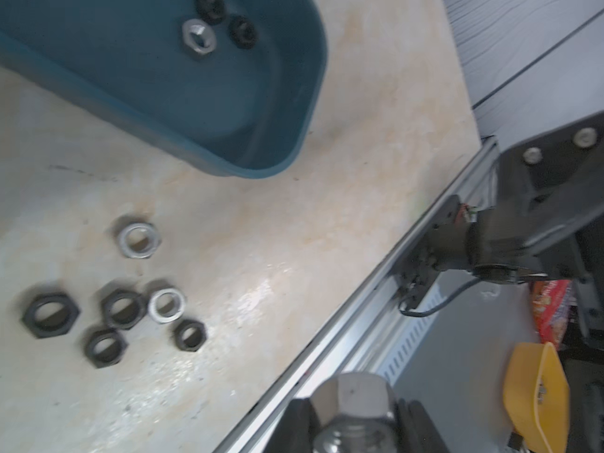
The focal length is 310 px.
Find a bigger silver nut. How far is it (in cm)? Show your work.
Pixel: (354, 403)
Opposite edges: (318, 418), (394, 413)
Span in the image = sqrt((394 - 318)^2 + (418 - 413)^2) = 76 px
Actual span: about 2.0 cm
Depth = focal length * actual span / span in the image = 310 * 2.0 / 76 = 8.2 cm
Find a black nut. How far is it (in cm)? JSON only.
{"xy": [55, 325], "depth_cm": 19.0}
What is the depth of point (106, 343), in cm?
20.9
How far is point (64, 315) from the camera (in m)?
0.193
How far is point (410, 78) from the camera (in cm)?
45.7
